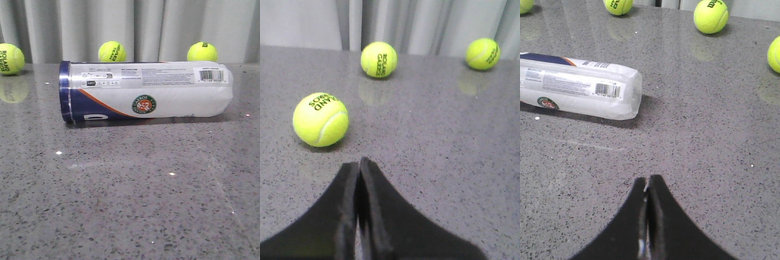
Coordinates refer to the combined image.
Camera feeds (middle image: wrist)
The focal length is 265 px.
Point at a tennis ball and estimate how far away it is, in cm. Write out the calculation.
Location: (320, 119)
Edge pixels: (292, 119), (348, 119)
Span in pixels = 348 − 292 = 56 px
Real span ≈ 6.9 cm
Depth = focal length × real span / span in pixels = 265 × 6.9 / 56 = 32.7 cm
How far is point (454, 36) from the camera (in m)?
0.62
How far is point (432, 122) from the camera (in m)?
0.40
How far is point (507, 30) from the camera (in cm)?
60.5
